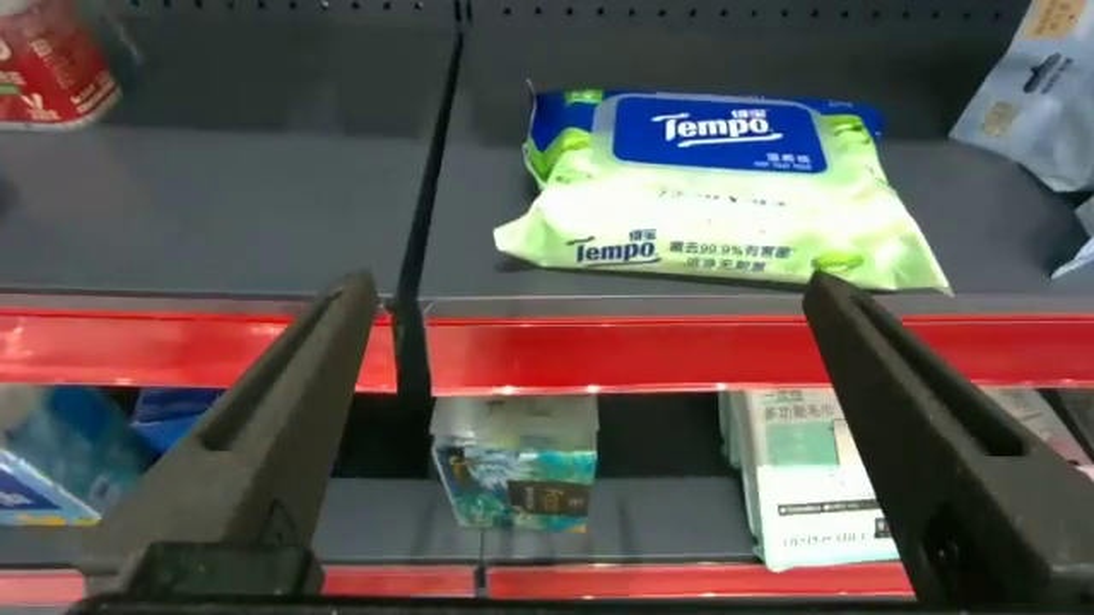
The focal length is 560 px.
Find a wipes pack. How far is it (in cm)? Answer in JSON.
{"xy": [723, 187], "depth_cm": 24.6}
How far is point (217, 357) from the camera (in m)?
0.267
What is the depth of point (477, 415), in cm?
44.9
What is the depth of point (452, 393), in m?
0.271
